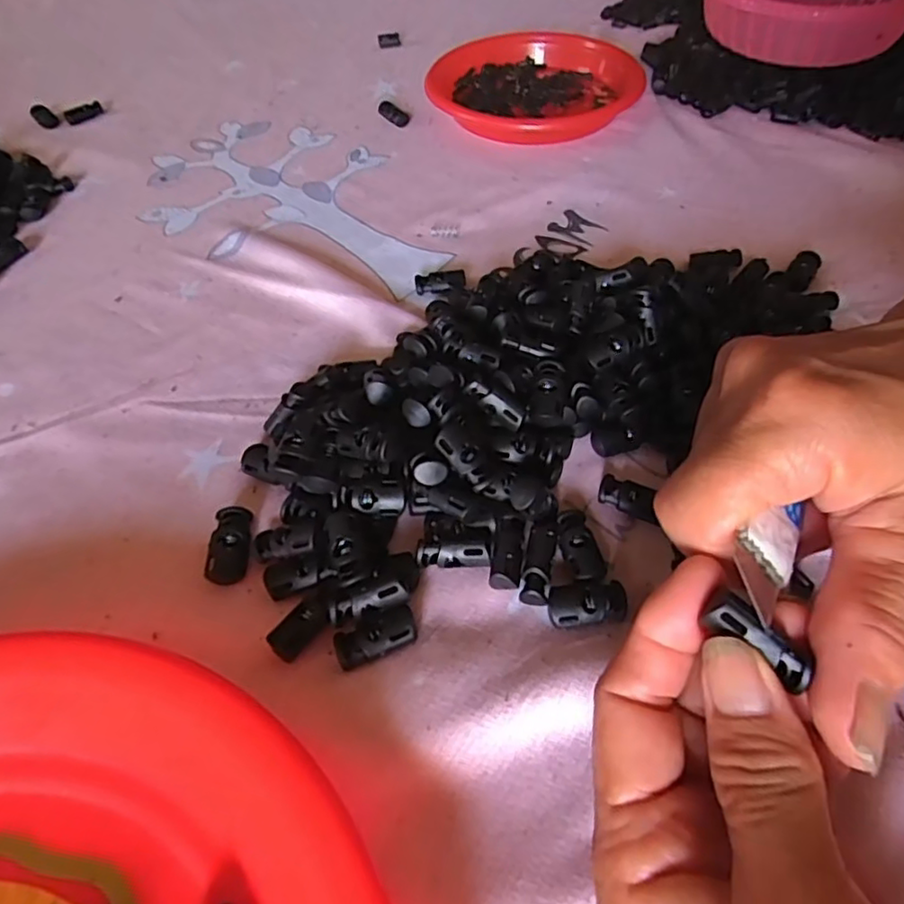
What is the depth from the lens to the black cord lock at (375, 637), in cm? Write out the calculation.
Edge pixels: (335, 653), (415, 618)
True size parallel to the image plane: about 3.0 cm
Apparent size = sqrt((415 - 335)^2 + (653 - 618)^2) = 87 px
Focal length: about 620 px
Depth = focal length * true size / apparent size = 620 * 3.0 / 87 = 21.4 cm
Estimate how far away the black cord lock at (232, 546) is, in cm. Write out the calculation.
Edge pixels: (237, 506), (222, 587)
True size parallel to the image plane: about 3.2 cm
Apparent size = sqrt((237 - 222)^2 + (587 - 506)^2) = 82 px
Depth = focal length * true size / apparent size = 620 * 3.2 / 82 = 24.2 cm
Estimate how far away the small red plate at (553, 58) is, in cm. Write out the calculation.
Edge pixels: (424, 88), (646, 88)
True size parallel to the image plane: about 17.2 cm
Apparent size = 646 - 424 = 222 px
Depth = focal length * true size / apparent size = 620 * 17.2 / 222 = 48.0 cm
